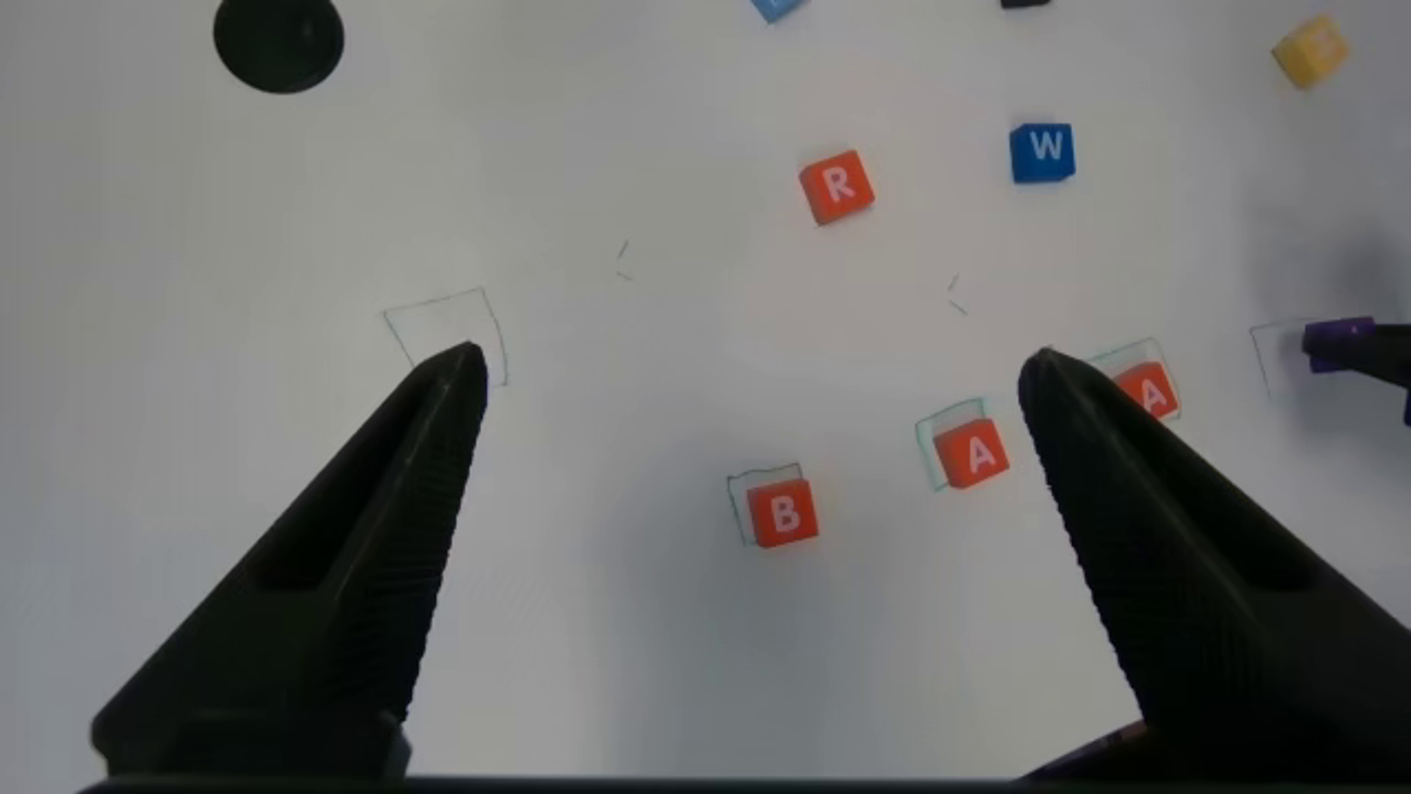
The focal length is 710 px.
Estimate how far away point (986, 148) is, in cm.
40.7
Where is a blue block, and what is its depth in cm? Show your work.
Location: (1041, 142)
Endpoints: (1013, 153), (1072, 153)
Size in the image = 1072 - 1013 = 59 px
True size ≈ 3.3 cm
Depth = focal length × true size / size in the image = 710 × 3.3 / 59 = 39.7 cm
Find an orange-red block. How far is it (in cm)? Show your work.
Location: (966, 444)
Endpoints: (942, 465), (999, 442)
Size in the image = √((999 - 942)² + (465 - 442)²) = 61 px
True size ≈ 3.3 cm
Depth = focal length × true size / size in the image = 710 × 3.3 / 61 = 38.4 cm
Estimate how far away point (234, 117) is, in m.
0.339
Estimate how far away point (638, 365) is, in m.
0.366
